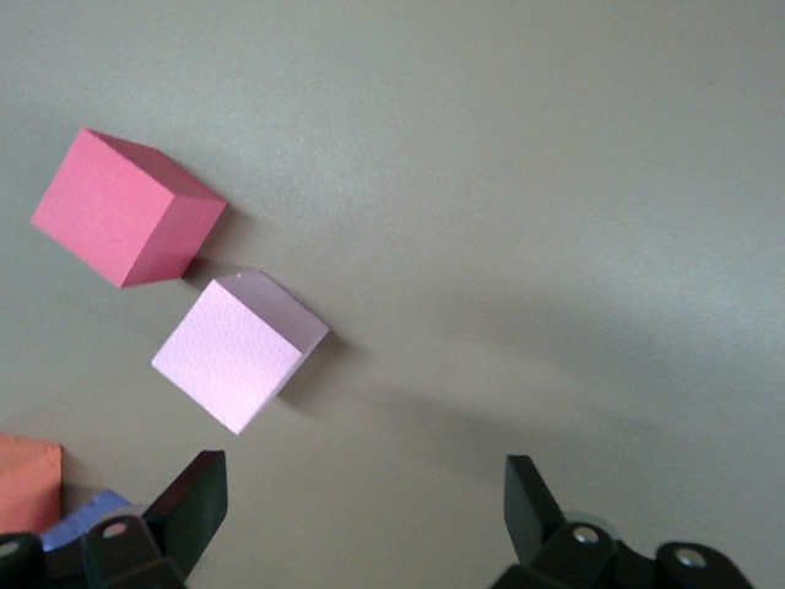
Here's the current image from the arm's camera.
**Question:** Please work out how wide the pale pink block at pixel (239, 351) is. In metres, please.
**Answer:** 0.062 m.

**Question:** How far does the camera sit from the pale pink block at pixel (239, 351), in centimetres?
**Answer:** 24.8 cm.

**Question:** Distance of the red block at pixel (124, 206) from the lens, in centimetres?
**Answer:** 24.4 cm.

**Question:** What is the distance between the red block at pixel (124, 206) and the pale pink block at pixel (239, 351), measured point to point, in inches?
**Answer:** 3.8 in.

